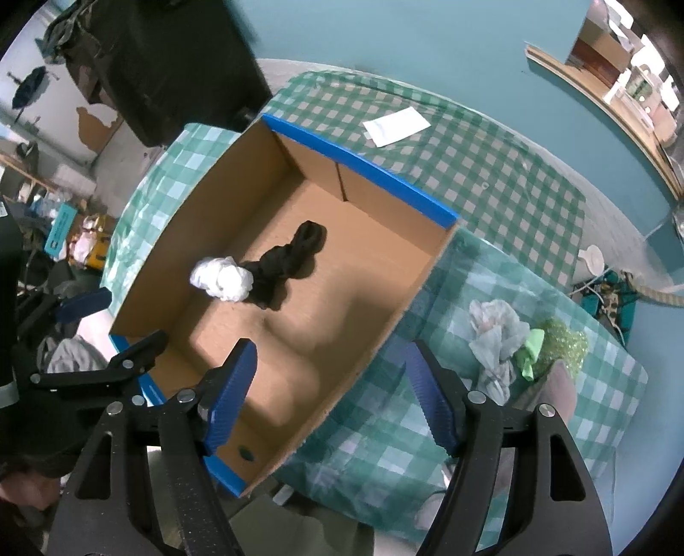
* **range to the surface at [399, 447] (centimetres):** 25.1
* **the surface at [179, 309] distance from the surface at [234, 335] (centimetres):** 8.9
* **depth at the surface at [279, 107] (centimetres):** 79.7
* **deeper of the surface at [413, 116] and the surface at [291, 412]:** surface at [413, 116]
